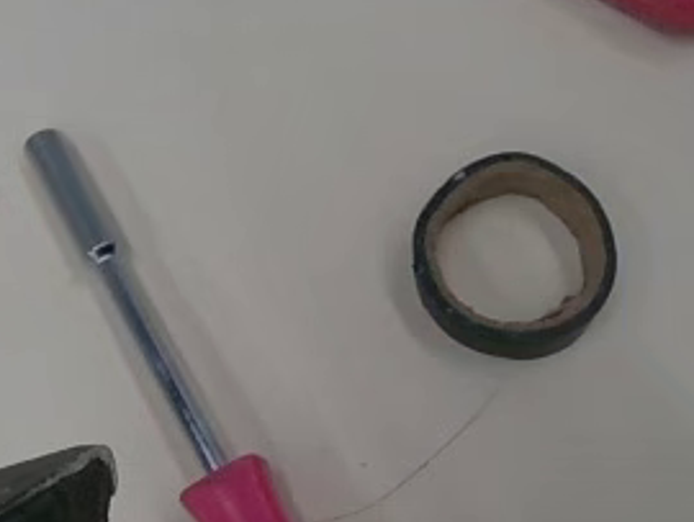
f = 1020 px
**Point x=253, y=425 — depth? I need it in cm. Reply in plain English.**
Looking through the camera, point x=253, y=425 is about 21.4 centimeters away.

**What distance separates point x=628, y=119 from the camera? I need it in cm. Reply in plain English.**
From the viewpoint of this photo, point x=628, y=119 is 23.3 centimeters away.

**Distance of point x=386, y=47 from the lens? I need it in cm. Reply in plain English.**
The distance between the lens and point x=386, y=47 is 24.4 centimeters.

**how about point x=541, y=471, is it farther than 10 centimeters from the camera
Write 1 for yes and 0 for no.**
1

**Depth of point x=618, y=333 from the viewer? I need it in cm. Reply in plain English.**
From the lens, point x=618, y=333 is about 21.6 centimeters away.

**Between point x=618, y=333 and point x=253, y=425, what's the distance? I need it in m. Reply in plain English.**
The direct distance between point x=618, y=333 and point x=253, y=425 works out to 0.081 meters.

